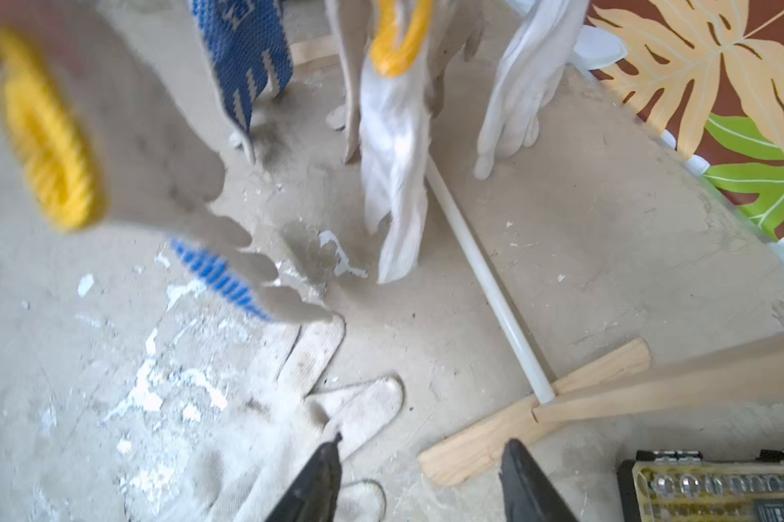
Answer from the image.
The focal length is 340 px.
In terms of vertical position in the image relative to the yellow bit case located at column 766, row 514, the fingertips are further up.
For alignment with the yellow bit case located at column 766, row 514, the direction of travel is right.
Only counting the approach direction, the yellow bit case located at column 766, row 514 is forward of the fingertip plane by 0.08 meters.
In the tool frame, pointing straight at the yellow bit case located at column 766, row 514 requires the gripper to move down.
